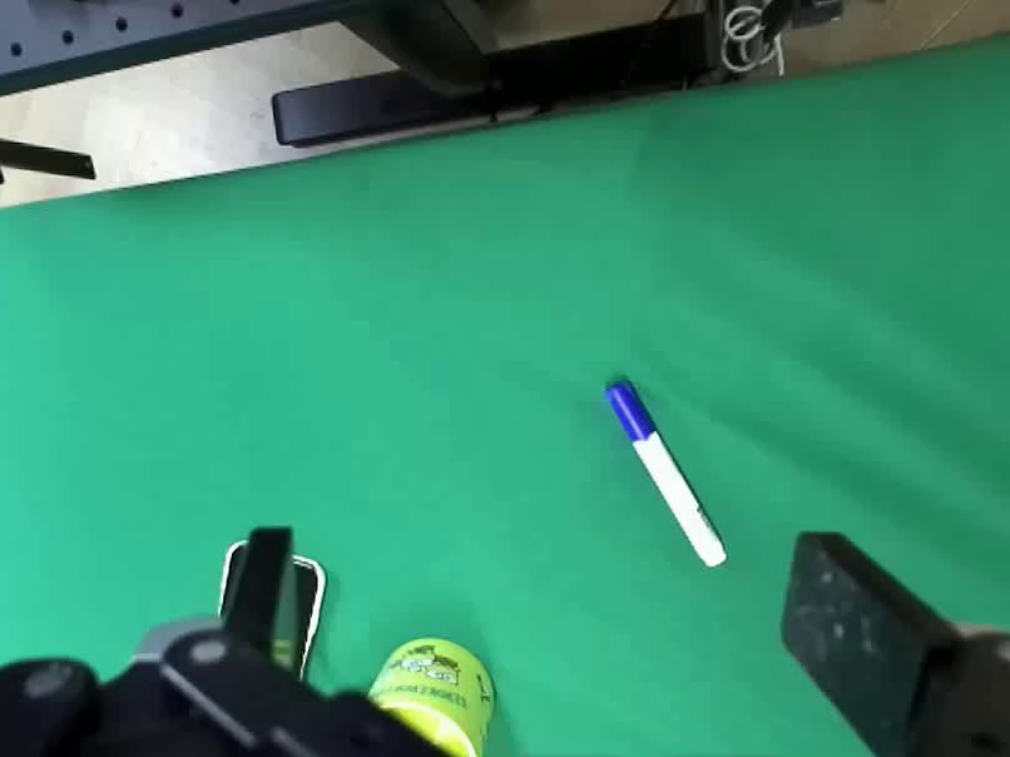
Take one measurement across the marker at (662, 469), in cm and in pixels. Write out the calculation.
Physical size ≈ 13.4 cm
Edges: (613, 382), (717, 564)
Apparent size = √((717 - 613)² + (564 - 382)²) = 210 px
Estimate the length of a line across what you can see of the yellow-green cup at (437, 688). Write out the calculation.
Physical size ≈ 7.9 cm
Edges: (391, 657), (489, 724)
Apparent size = √((489 - 391)² + (724 - 657)²) = 119 px
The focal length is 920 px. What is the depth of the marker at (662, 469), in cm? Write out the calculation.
Depth = focal length · physical size / apparent size = 920 · 13.4 / 210 = 58.7 cm
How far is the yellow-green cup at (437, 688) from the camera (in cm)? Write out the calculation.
Depth = focal length · physical size / apparent size = 920 · 7.9 / 119 = 61.1 cm
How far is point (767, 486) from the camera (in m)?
0.575
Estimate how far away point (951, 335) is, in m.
0.530
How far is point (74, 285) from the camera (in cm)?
64.9
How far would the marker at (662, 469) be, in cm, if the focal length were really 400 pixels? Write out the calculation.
Depth = focal length · physical size / apparent size = 400 · 13.4 / 210 = 25.5 cm
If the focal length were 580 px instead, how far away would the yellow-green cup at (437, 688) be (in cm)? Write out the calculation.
Depth = focal length · physical size / apparent size = 580 · 7.9 / 119 = 38.5 cm
